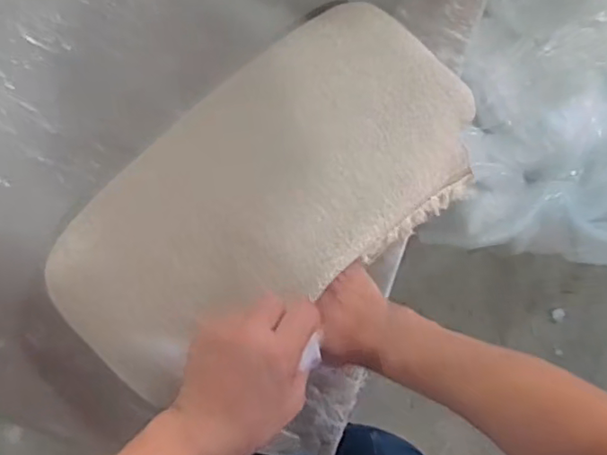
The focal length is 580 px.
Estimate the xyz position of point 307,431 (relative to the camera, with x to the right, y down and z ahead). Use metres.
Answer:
(0.005, 0.212, 0.622)

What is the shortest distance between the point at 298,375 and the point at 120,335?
17.6cm

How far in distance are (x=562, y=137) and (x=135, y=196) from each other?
64.1cm

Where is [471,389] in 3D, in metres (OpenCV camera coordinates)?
(0.141, 0.135, 0.486)

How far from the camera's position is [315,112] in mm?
579

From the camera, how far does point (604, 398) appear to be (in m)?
0.432

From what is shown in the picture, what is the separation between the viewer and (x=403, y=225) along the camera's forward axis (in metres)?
0.576

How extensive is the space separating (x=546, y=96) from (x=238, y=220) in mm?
527

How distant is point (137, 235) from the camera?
558 mm

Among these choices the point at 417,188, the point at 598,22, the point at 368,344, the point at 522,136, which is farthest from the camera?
the point at 522,136

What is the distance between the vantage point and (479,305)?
1.355 metres

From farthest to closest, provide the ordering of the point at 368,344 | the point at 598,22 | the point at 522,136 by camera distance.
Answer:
1. the point at 522,136
2. the point at 598,22
3. the point at 368,344

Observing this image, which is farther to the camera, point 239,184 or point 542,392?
point 239,184

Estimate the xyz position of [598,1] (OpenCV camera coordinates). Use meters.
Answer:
(0.395, -0.303, 0.739)

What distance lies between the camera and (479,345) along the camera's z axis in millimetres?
491

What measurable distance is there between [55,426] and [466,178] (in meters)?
0.494

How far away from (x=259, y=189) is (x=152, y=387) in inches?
7.93

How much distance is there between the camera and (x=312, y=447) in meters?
0.619

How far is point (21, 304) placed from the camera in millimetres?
630

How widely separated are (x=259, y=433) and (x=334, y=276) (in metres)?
0.149

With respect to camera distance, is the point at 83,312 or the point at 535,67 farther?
the point at 535,67

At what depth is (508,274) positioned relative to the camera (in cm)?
136.3

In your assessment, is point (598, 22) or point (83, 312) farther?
point (598, 22)
